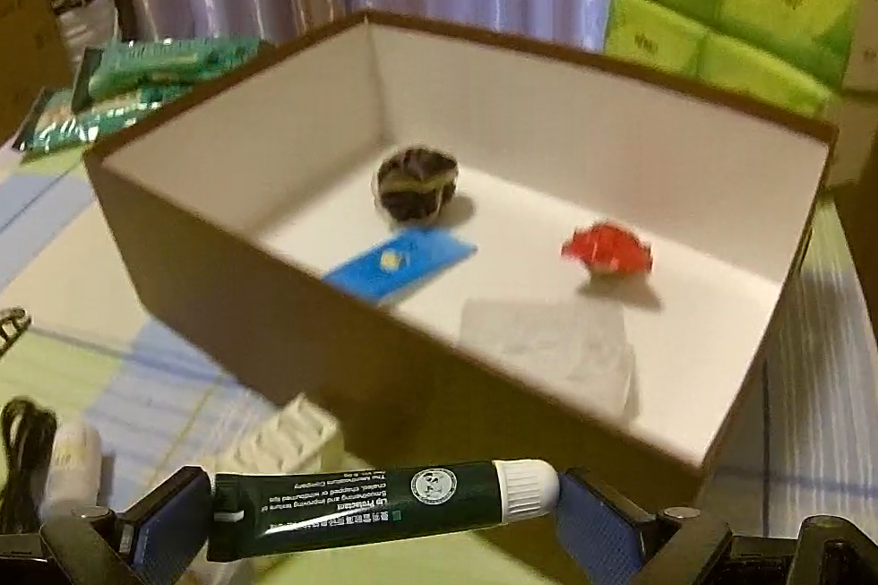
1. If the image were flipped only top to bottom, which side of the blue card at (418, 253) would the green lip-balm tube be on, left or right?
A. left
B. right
A
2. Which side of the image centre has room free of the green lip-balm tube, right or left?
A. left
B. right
B
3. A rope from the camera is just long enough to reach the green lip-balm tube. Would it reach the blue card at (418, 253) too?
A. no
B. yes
A
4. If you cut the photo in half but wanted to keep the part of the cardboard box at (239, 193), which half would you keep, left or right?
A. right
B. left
B
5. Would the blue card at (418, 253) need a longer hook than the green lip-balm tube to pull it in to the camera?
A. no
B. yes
B
